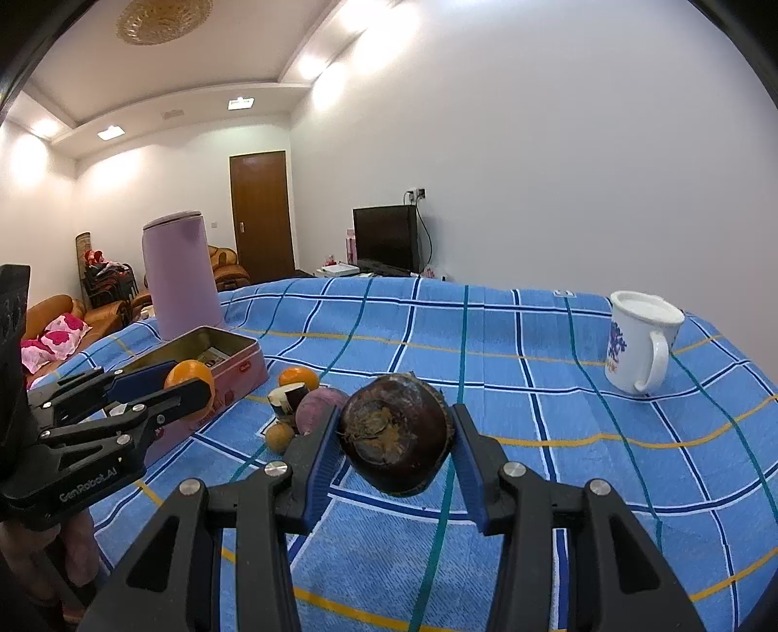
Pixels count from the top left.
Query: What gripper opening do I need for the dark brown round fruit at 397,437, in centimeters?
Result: around 4.2 cm
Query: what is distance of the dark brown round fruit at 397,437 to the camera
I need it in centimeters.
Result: around 9.6 cm
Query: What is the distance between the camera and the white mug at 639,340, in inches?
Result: around 9.1 in
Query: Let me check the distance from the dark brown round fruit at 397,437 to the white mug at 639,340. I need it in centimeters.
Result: around 28.8 cm
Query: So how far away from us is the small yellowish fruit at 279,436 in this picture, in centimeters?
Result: around 21.8 cm
